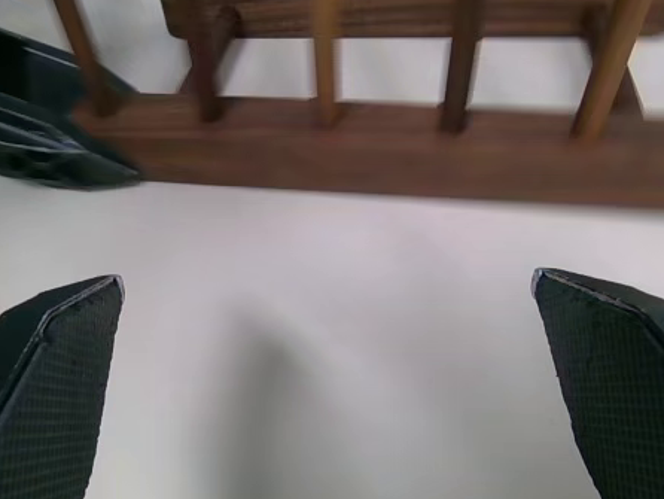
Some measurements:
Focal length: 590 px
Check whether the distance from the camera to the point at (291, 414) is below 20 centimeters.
Yes.
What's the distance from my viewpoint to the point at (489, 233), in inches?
I'd estimate 7.2 inches.
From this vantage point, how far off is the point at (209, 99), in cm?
Looks like 18.1 centimeters.
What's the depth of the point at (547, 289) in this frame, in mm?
About 101 millimeters from the camera.
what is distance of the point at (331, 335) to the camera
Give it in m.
I'd say 0.159 meters.
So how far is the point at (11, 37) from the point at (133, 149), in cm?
6.7 centimeters
